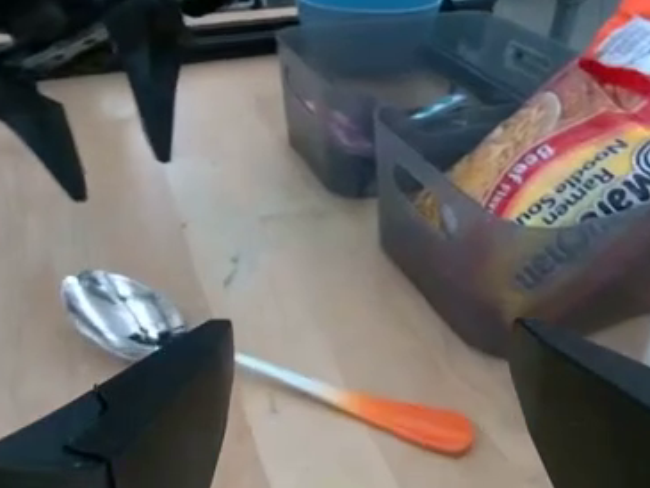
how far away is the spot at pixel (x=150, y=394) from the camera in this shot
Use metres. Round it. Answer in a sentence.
That's 0.07 metres.
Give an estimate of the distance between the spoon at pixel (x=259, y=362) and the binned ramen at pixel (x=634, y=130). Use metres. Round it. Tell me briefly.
roughly 0.21 metres
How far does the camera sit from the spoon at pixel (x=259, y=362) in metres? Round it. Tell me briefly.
Close to 0.27 metres.
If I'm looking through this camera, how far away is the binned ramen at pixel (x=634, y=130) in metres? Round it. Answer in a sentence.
Its depth is about 0.28 metres.
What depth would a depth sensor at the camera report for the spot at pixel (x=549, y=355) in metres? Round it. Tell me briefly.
About 0.09 metres from the camera.
